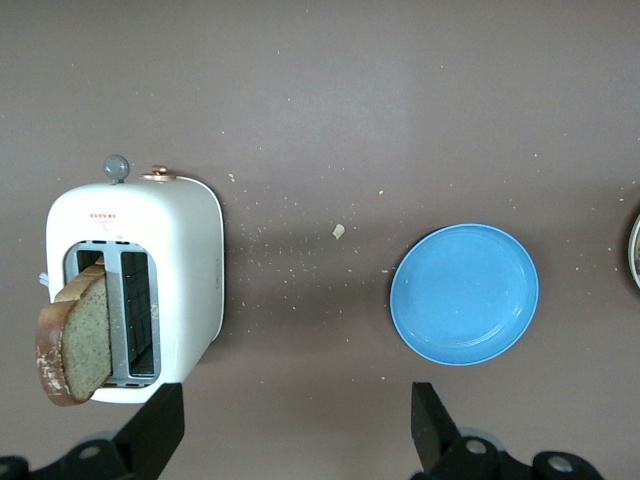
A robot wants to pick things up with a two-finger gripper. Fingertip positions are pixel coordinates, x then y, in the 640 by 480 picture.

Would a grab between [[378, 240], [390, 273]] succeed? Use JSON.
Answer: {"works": false, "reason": "finger_hits_object"}

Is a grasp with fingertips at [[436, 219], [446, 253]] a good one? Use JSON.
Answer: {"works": true}

